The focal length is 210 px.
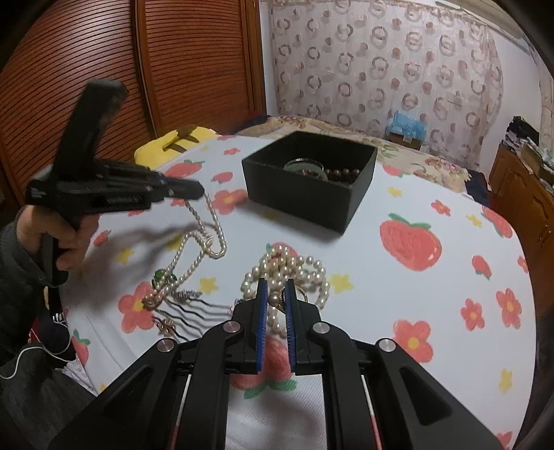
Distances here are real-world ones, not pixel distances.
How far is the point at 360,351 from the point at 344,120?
7.343ft

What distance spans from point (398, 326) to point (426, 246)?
10.5 centimetres

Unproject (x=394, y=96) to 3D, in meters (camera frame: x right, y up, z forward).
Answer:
(1.087, 1.260, 1.420)

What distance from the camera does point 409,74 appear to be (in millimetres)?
1196

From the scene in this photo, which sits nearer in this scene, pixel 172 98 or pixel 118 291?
pixel 118 291

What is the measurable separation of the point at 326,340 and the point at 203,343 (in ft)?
0.14

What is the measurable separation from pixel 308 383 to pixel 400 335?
80mm

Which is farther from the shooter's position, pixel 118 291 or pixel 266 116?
pixel 266 116

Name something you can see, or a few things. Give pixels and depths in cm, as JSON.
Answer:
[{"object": "strawberry-print worktop", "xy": [433, 294], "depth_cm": 15.2}, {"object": "black box", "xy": [308, 180], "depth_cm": 19.6}]

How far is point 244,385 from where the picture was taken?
4.70 inches

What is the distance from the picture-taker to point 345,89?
1.63 m

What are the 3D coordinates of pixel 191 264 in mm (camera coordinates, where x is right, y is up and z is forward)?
(-84, -31, 201)

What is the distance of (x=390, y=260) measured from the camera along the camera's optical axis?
18.6cm

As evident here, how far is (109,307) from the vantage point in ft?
0.53

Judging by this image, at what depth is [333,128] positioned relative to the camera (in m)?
1.29

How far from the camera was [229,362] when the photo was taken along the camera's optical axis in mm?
63

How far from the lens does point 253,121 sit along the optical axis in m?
1.24

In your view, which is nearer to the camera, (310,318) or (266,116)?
(310,318)
